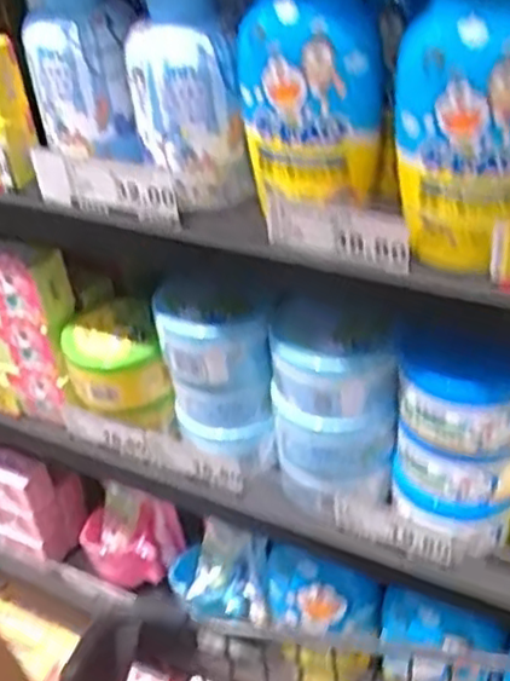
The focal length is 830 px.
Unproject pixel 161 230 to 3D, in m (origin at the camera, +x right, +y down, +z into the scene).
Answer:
(-0.061, -0.072, 0.541)

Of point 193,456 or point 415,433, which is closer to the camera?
point 415,433

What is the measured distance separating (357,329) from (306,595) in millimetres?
330

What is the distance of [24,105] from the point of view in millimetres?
578

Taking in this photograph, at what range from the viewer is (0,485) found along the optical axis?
0.899m

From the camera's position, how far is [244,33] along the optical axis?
1.502 feet

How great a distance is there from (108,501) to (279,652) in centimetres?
24.4

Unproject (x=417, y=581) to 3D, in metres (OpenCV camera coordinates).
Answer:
(0.121, 0.178, 0.613)

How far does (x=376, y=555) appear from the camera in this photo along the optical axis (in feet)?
2.050

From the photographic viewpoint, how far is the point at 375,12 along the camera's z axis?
1.480ft

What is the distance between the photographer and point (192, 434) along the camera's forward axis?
0.684m

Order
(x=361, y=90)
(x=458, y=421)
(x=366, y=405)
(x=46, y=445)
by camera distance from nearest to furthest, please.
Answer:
1. (x=361, y=90)
2. (x=458, y=421)
3. (x=366, y=405)
4. (x=46, y=445)

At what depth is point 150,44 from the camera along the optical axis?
1.596 feet

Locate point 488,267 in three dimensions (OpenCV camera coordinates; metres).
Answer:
(0.125, -0.039, 0.444)

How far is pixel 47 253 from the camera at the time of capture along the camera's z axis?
2.165 ft

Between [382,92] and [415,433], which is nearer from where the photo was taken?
[382,92]

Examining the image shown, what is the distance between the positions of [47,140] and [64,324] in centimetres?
17.0

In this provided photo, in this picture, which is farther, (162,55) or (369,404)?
(369,404)

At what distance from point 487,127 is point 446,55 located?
1.61 inches

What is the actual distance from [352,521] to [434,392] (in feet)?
0.499

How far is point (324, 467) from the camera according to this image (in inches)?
24.42

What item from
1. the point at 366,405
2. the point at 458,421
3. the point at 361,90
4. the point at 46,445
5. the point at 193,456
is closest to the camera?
the point at 361,90

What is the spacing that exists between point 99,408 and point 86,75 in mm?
282
